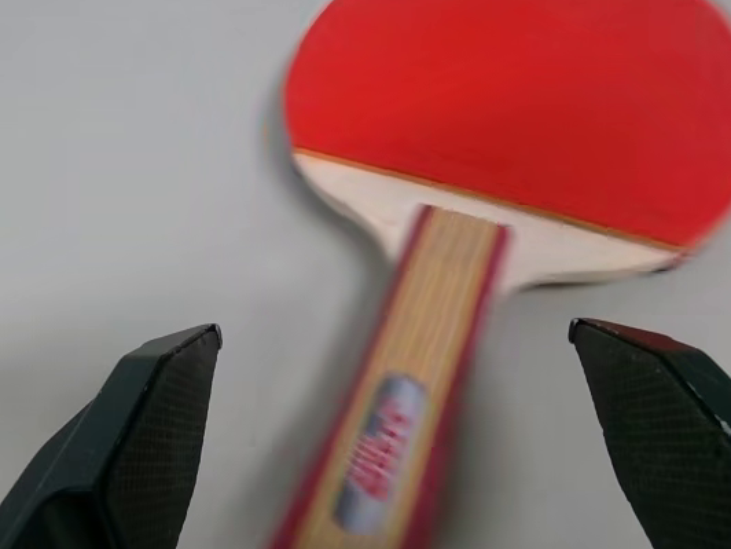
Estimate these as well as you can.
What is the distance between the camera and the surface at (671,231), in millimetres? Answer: around 154mm
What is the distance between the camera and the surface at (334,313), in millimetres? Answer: around 161mm
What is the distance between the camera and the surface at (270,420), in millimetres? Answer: around 142mm
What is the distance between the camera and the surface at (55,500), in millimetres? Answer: around 55mm
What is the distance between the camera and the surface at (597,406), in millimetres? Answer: around 98mm
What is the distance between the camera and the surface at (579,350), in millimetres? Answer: around 104mm
